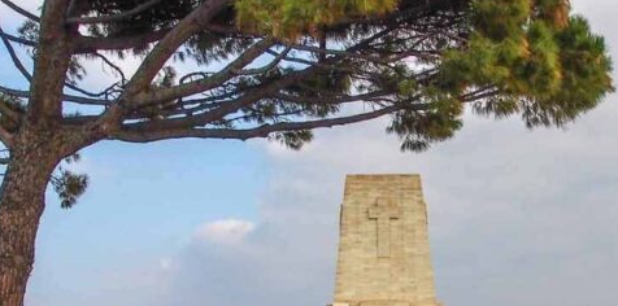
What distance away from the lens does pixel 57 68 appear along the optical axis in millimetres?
9968

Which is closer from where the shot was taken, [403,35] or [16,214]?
[16,214]

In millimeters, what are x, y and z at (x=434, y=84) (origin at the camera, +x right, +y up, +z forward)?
(1171, 636, 9935)

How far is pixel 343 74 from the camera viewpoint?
11927 mm

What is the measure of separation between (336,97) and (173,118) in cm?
170

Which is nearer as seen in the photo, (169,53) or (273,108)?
(169,53)

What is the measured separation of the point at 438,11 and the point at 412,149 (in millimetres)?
2156

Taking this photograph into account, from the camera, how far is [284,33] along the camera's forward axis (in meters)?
8.23

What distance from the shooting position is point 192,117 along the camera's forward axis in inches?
423

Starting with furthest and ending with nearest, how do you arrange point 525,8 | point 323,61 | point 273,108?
1. point 273,108
2. point 323,61
3. point 525,8

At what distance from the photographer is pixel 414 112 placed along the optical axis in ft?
38.6

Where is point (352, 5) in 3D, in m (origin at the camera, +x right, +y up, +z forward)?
(0.34, 1.13, 8.25)

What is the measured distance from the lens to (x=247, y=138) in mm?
10729

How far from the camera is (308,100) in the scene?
11.1 meters

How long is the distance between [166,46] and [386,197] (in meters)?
26.2

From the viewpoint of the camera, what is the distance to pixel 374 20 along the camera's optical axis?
10.6 meters

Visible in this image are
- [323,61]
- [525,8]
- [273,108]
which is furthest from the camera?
[273,108]

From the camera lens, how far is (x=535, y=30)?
368 inches

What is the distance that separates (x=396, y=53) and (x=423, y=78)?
1.43 ft

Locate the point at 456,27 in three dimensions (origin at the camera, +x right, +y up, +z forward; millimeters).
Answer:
(1466, 1244, 10589)

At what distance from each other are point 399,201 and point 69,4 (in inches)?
1029

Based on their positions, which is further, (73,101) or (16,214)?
(73,101)

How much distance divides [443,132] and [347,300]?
76.6ft
